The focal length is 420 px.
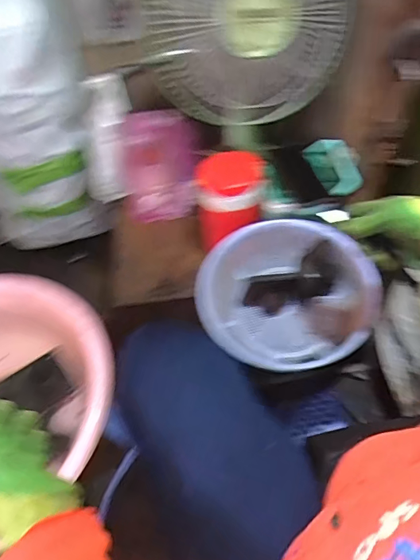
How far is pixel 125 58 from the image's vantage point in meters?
1.171

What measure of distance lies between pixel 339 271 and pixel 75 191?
0.874 meters

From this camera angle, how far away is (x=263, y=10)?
677 millimetres

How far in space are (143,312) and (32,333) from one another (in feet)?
0.660

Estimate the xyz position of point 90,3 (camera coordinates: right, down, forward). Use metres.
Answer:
(-0.304, -0.704, 1.068)

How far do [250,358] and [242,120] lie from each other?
18.25 inches

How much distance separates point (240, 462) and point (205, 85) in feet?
2.242

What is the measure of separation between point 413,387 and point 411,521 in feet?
2.809

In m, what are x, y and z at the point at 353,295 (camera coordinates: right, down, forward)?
(0.246, 0.026, 0.722)

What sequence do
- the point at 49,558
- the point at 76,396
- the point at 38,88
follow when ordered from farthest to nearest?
1. the point at 38,88
2. the point at 76,396
3. the point at 49,558

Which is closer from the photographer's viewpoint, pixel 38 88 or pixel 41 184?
pixel 38 88

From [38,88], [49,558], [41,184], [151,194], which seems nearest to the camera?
[49,558]

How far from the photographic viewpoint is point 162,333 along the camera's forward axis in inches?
31.60

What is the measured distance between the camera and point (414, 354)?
3.062 feet

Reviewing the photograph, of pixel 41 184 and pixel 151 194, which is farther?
pixel 41 184

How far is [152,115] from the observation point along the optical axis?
91.1 cm

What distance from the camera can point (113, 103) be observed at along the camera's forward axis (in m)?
0.899

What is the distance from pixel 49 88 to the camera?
1.062 m

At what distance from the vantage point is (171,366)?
788mm

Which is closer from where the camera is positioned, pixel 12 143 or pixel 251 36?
pixel 251 36

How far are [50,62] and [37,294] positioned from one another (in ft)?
2.186

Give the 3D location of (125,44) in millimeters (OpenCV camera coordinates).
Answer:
(-230, -639, 1139)

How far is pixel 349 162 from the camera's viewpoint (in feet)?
2.472
